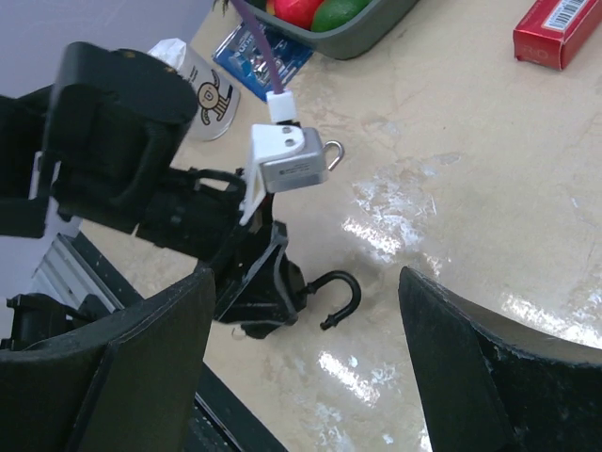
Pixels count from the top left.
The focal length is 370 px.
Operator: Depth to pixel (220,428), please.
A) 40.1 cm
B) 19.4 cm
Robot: A) 40.1 cm
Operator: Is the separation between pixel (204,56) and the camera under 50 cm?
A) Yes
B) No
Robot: B) No
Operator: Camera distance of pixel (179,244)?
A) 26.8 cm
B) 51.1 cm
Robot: A) 26.8 cm
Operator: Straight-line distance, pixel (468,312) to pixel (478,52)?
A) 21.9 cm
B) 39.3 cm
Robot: B) 39.3 cm
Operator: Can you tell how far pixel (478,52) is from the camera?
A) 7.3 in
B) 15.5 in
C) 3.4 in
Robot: B) 15.5 in
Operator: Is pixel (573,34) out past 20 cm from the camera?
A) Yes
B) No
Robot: A) Yes
